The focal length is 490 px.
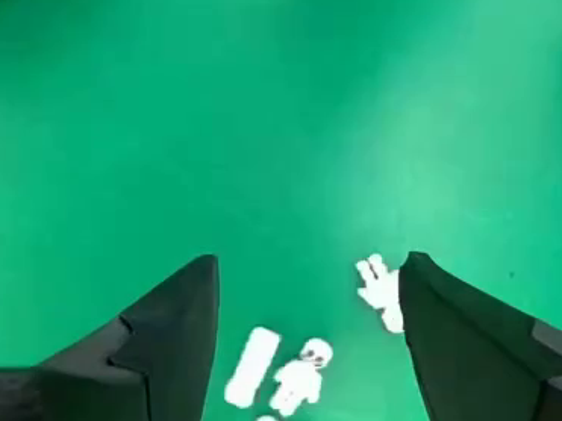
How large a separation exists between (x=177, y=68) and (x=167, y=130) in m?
0.031

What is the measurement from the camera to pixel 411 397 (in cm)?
22.9

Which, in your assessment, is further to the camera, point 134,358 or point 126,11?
point 126,11

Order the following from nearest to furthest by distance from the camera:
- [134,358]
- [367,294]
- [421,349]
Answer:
[134,358]
[421,349]
[367,294]

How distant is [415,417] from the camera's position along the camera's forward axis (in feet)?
0.750

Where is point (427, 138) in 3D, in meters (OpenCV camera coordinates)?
(0.069, -0.034, 0.235)

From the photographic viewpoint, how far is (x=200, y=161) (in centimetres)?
23.4

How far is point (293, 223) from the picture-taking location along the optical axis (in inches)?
9.19

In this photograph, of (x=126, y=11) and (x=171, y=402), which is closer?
(x=171, y=402)

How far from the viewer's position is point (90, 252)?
0.763ft

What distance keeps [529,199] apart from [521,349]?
19.0 centimetres

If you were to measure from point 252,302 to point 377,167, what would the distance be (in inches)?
3.40

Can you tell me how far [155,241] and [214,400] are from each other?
0.078 metres

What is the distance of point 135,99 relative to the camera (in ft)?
0.775

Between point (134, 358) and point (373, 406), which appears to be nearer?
point (134, 358)

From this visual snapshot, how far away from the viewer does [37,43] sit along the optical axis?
238 millimetres

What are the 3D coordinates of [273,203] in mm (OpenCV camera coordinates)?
(-4, -3, 234)

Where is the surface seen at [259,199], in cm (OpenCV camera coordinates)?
(-1.0, -0.6, 23.4)

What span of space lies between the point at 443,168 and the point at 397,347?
0.281 ft

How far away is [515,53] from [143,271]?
20.6cm

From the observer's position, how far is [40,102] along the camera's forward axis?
237 mm

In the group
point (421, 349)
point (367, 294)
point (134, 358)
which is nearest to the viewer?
point (134, 358)

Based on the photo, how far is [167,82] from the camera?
0.775ft
